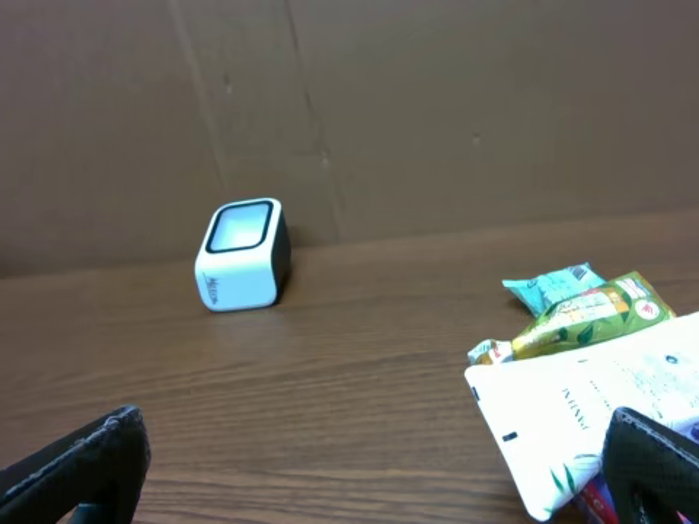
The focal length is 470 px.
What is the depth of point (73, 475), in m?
0.073
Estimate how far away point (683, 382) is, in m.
0.229
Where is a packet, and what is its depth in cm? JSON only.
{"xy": [559, 284], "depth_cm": 41.0}
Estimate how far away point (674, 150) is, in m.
0.540
